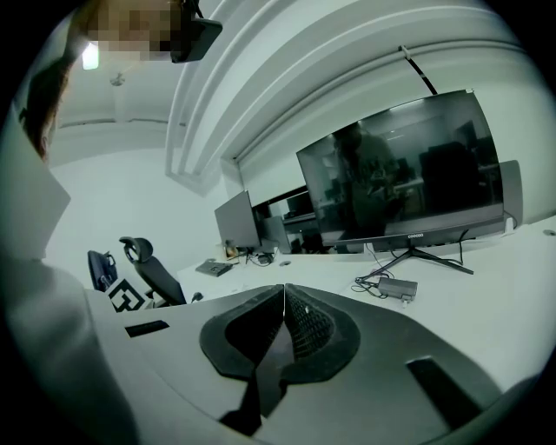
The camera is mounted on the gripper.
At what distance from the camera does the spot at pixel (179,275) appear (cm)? 89.7 centimetres
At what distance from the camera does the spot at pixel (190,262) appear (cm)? 143.3 centimetres
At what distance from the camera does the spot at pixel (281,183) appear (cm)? 103.9 centimetres
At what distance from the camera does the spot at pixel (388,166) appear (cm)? 27.3 centimetres
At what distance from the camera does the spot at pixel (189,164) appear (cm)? 150.3 centimetres
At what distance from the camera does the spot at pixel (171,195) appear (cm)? 139.8 centimetres
